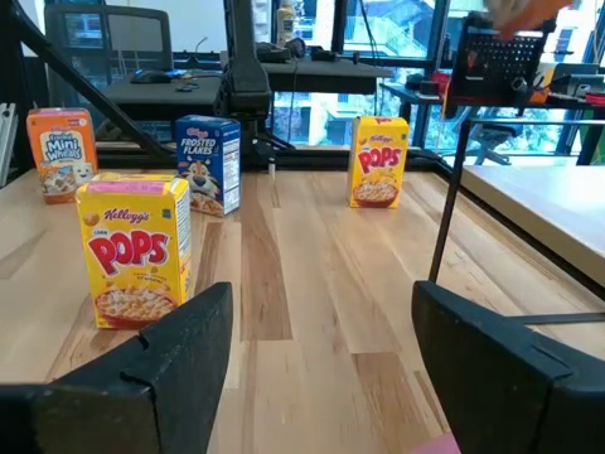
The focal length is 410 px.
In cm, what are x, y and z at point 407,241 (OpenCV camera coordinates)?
(13.1, 1.8, 51.8)

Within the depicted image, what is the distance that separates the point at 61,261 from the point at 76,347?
0.149m

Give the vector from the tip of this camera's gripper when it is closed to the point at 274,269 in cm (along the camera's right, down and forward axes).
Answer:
(-3.8, 2.7, 33.0)

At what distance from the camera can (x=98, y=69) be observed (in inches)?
62.17

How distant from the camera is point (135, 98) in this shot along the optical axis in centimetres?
102.6

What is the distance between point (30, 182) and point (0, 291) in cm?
32.7

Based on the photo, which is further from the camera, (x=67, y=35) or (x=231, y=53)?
(x=67, y=35)

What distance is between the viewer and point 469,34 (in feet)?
7.111

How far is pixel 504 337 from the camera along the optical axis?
72 millimetres

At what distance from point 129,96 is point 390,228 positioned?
0.834 metres

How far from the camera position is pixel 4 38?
0.595 m

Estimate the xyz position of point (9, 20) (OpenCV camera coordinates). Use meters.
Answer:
(-0.435, -0.305, 0.585)

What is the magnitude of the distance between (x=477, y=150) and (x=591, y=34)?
116.3cm

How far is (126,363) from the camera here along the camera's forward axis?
0.206 ft

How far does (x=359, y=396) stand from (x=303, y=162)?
53.2cm

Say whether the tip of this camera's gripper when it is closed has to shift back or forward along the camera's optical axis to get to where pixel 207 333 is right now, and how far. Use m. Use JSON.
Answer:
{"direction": "back", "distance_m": 0.028}

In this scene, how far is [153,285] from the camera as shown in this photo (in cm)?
32.0

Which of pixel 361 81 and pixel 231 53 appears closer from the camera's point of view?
pixel 231 53

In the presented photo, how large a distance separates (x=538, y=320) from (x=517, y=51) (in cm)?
231.6

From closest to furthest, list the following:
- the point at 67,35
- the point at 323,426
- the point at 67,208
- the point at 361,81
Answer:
the point at 323,426
the point at 67,208
the point at 361,81
the point at 67,35

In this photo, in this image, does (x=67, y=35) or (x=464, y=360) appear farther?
(x=67, y=35)

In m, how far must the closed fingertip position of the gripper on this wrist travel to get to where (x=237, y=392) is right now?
0.210

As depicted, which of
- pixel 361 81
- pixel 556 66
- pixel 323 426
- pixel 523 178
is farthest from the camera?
pixel 556 66

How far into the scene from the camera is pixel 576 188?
2.025 feet

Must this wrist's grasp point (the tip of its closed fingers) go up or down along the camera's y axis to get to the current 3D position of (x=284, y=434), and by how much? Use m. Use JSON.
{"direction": "down", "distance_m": 0.114}

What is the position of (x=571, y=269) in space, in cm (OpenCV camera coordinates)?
(30.2, 4.8, 46.7)

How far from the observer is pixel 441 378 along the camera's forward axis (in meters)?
0.090
